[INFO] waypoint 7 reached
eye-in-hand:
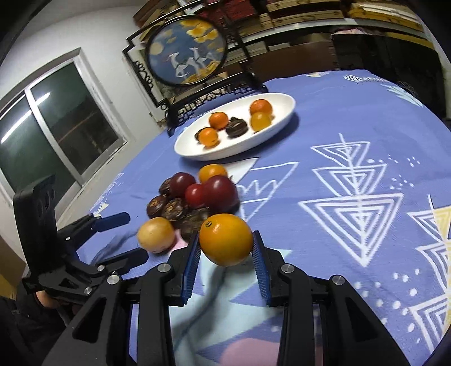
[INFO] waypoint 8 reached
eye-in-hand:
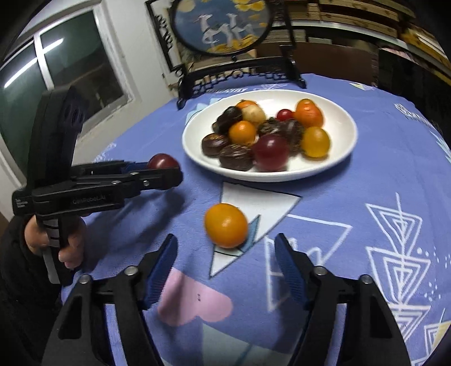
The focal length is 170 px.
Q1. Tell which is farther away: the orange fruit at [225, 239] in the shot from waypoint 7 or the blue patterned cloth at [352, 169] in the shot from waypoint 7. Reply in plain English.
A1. The blue patterned cloth is further.

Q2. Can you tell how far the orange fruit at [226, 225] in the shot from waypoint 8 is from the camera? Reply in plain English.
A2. 13.1 centimetres from the camera.

